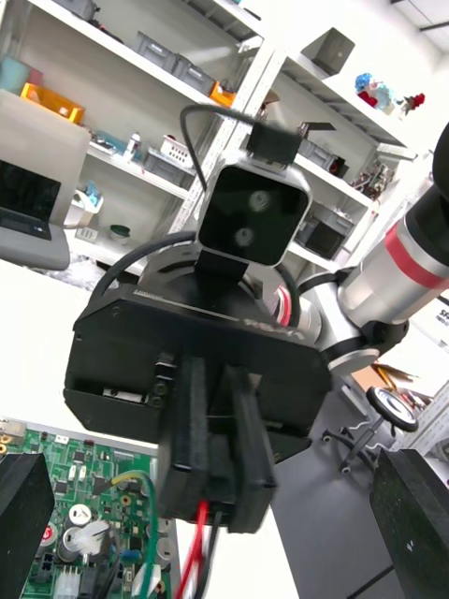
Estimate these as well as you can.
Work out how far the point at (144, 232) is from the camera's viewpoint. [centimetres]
272.7 centimetres.
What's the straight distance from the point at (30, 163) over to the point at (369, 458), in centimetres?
244.1 centimetres.
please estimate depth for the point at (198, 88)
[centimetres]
210.6 centimetres.
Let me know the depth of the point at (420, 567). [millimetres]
81 millimetres.
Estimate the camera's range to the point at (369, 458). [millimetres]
2243 millimetres.
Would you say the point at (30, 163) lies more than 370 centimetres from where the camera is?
No.
